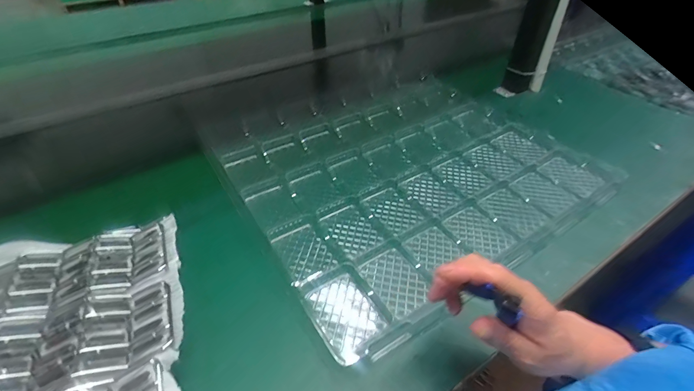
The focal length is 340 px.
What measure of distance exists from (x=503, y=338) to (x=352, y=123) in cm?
47.1

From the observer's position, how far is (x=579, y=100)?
2.191 feet

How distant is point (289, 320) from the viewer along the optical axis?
1.269 feet

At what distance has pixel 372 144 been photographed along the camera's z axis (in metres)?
0.60

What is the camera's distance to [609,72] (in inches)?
25.16

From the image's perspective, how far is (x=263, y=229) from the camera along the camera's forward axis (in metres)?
0.47

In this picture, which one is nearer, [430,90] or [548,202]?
[548,202]

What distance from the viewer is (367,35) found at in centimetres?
136.6

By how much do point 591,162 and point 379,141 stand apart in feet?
1.05

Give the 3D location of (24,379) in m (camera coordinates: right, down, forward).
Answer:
(-0.268, 0.153, 0.287)

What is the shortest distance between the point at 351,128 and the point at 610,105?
0.47m

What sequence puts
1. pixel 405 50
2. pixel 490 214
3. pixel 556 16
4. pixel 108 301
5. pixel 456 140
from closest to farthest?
1. pixel 108 301
2. pixel 490 214
3. pixel 456 140
4. pixel 556 16
5. pixel 405 50

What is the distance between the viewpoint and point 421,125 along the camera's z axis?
2.067 feet

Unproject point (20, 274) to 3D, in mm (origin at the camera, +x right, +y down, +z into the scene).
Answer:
(-350, 85, 369)

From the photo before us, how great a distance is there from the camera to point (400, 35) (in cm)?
152.5

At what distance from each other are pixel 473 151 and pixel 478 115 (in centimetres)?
10.4

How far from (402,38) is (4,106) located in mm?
1473

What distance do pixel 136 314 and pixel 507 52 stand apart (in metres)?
0.86

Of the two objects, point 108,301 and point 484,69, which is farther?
point 484,69

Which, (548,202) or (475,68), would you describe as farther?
(475,68)

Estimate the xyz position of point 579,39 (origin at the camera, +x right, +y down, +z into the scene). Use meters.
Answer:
(0.496, -0.332, 0.734)

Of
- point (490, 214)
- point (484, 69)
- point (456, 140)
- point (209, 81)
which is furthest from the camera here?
point (209, 81)

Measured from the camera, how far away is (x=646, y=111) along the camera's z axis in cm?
59.0
